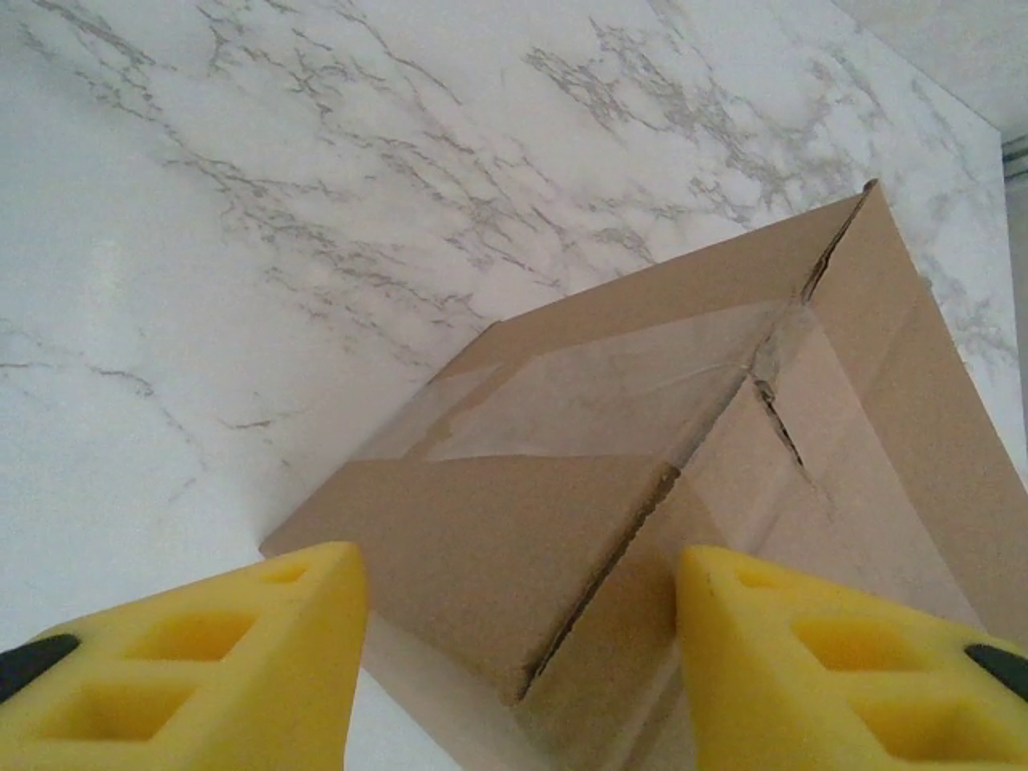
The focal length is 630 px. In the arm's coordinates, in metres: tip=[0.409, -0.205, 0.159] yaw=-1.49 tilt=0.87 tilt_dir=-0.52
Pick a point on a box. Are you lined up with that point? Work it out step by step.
Box: at (762, 394)
Where the gripper would land if lowered vertically: (518, 578)
Error right in the image ≈ 0.033 m
Error up in the image ≈ 0.029 m
Image right, in the arm's axes = (cos(yaw), sin(yaw)) = (cos(-1.49), sin(-1.49)) = (0.081, -0.997)
Image up, in the arm's axes = (-sin(yaw), cos(yaw)) = (0.997, 0.081)
Move = error right · image right + error up · image up = 0.033 · (0.081, -0.997) + 0.029 · (0.997, 0.081) = (0.032, -0.031) m
Target = tip + move = (0.409, -0.205) + (0.032, -0.031) = (0.441, -0.236) m
Distance to move = √(0.032² + (-0.031)²) = 0.045 m
Lined up (within 0.02 m)? 0.045 ≥ 0.02, so no
